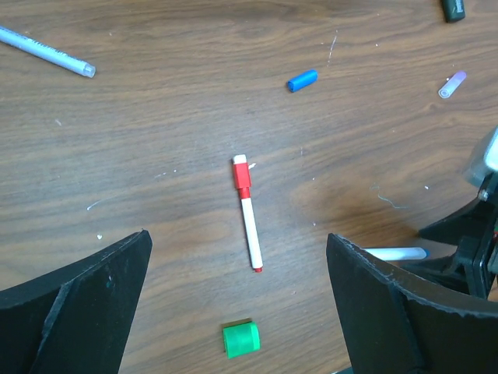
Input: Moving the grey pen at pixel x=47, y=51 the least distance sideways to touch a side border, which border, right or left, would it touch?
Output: Left.
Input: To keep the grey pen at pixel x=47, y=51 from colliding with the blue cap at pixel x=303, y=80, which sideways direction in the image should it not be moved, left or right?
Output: Right.
